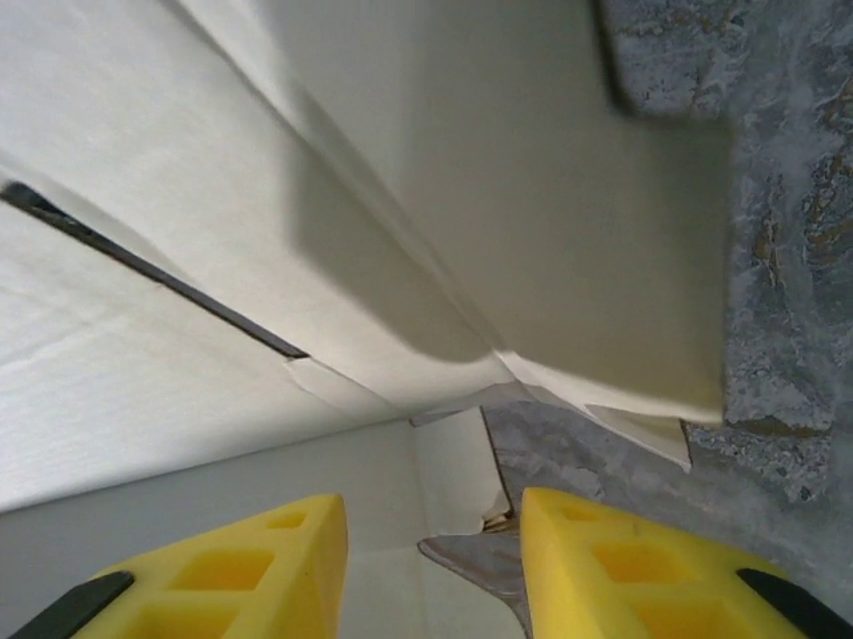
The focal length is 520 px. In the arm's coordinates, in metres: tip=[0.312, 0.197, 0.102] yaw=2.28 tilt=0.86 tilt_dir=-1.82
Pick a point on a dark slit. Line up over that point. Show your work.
Dark slit: at (147, 273)
Where the gripper would land: (584, 481)
Error right in the image ~ -0.014 m
Error up in the image ~ 0.036 m
Image right, in the arm's axes = (cos(yaw), sin(yaw)) = (cos(2.28), sin(2.28)) = (-0.651, 0.759)
Image up, in the arm's axes = (-sin(yaw), cos(yaw)) = (-0.759, -0.651)
Move = error right * image right + error up * image up = -0.014 * (-0.651, 0.759) + 0.036 * (-0.759, -0.651) = (-0.018, -0.034) m
Target = tip + move = (0.312, 0.197) + (-0.018, -0.034) = (0.294, 0.163) m
Distance to move = sqrt((-0.018)**2 + (-0.034)**2) = 0.038 m
Lined up before moving (within 0.02 m)? 0.038 >= 0.02, so no
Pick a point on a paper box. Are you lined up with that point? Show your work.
Paper box: at (200, 358)
Where the gripper would land: (584, 481)
Error right in the image ~ -0.031 m
Error up in the image ~ 0.029 m
Image right, in the arm's axes = (cos(yaw), sin(yaw)) = (cos(2.28), sin(2.28)) = (-0.651, 0.759)
Image up, in the arm's axes = (-sin(yaw), cos(yaw)) = (-0.759, -0.651)
Move = error right * image right + error up * image up = -0.031 * (-0.651, 0.759) + 0.029 * (-0.759, -0.651) = (-0.002, -0.042) m
Target = tip + move = (0.312, 0.197) + (-0.002, -0.042) = (0.310, 0.155) m
Distance to move = sqrt((-0.002)**2 + (-0.042)**2) = 0.042 m
Lined up (within 0.02 m)? 0.042 >= 0.02, so no
